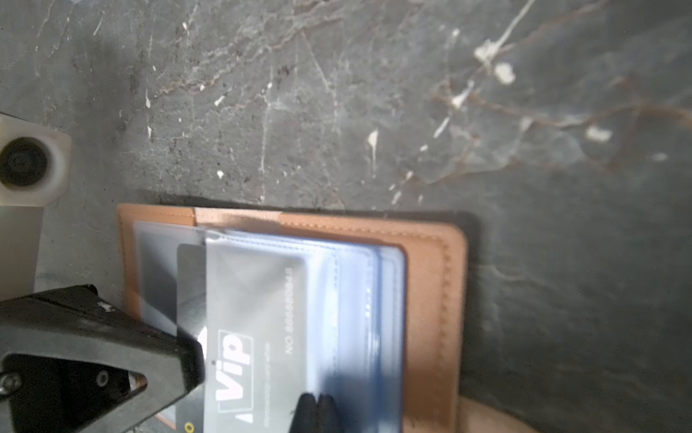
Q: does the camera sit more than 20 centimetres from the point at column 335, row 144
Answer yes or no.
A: no
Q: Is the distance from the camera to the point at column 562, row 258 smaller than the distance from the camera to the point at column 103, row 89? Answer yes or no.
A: yes
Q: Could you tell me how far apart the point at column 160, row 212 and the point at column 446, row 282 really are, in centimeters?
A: 11.9 centimetres
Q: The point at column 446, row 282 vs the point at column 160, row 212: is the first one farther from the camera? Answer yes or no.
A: no
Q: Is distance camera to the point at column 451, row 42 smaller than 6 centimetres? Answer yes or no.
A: no
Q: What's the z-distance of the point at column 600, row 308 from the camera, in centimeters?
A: 6.6 centimetres
